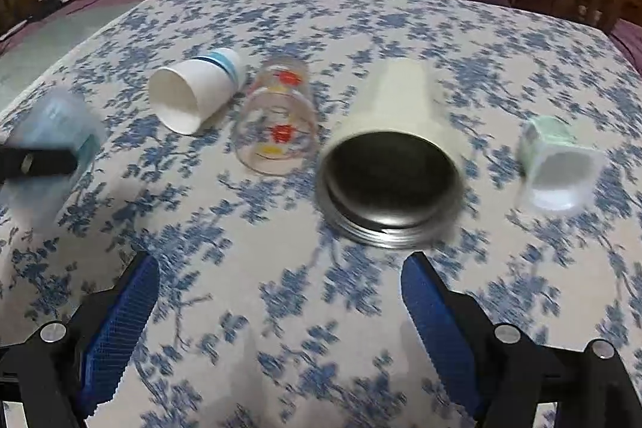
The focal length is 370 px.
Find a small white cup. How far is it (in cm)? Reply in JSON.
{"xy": [187, 92], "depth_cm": 32.6}
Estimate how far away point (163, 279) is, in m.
0.235
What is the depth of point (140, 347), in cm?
19.8
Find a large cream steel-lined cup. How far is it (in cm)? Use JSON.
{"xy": [387, 178], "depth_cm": 24.0}
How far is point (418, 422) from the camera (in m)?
0.148
